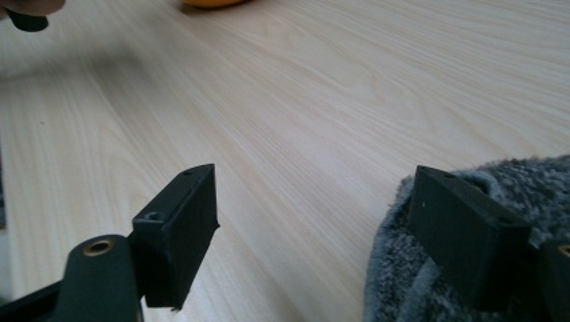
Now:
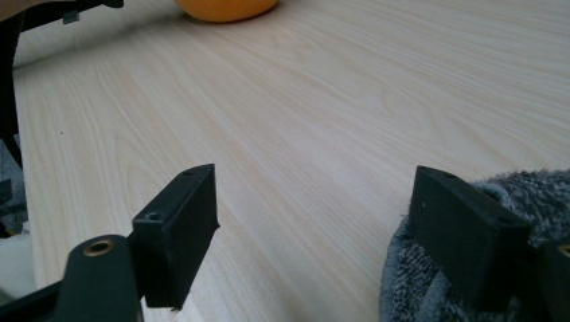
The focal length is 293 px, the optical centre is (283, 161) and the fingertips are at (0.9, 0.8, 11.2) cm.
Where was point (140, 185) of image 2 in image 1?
[122, 176]
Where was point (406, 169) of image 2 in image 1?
[395, 158]
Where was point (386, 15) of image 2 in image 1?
[378, 1]
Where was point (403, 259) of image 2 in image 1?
[390, 250]
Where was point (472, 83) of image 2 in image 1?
[464, 70]
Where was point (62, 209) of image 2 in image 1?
[42, 202]
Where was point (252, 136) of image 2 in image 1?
[238, 125]
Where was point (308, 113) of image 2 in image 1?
[297, 101]
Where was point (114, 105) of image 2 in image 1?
[98, 93]
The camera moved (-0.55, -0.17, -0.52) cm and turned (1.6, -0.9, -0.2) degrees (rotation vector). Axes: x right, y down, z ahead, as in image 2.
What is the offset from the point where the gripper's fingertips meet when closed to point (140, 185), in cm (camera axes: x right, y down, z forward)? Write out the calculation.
Same point in image 1: (122, 176)
Lens distortion: small
With the camera's turn undone = (122, 176) rotated by (-1.6, 0.9, 0.2) degrees = (128, 184)
Shift in x = 128 - 140 = -12 px
Pixels from centre = 128 - 283 = -155 px
Depth = (focal length * move right - pixels from centre * move ahead) / shift = (293 * (-0.55) - (-155) * (-0.52)) / (-12) = (-161.15 - 80.6) / (-12) = -241.75 / (-12) = 20.1 cm
Right of the camera = (x - centre x) * depth / focal length = (140 - 283) * 20.1 / 293 = -9.8 cm
Down from the camera = (y - centre y) * depth / focal length = (185 - 161) * 20.1 / 293 = 1.6 cm
From the fingertips = (right, down, depth) - fingertips = (-9.8, 1.6, 20.1) - (0.9, 0.8, 11.2) = (-10.7, 0.8, 8.9) cm
If I closed now, would that point be between the fingertips? no
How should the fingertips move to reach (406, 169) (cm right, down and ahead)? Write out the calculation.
Same point in image 1: (395, 158)
Lens distortion: small
With the camera's turn undone = (395, 158) rotated by (-1.6, 0.9, 0.2) degrees = (400, 167)
Shift in x = 400 - 406 = -6 px, too small to triangulate
Depth ≈ 17.2 cm
Right of the camera = (x - centre x) * depth / focal length = (406 - 283) * 17.2 / 293 = 7.2 cm
Down from the camera = (y - centre y) * depth / focal length = (169 - 161) * 17.2 / 293 = 0.5 cm
From the fingertips = (right, down, depth) - fingertips = (7.2, 0.5, 17.2) - (0.9, 0.8, 11.2) = (6.3, -0.3, 6.0) cm
If I closed now, would that point be between the fingertips? no
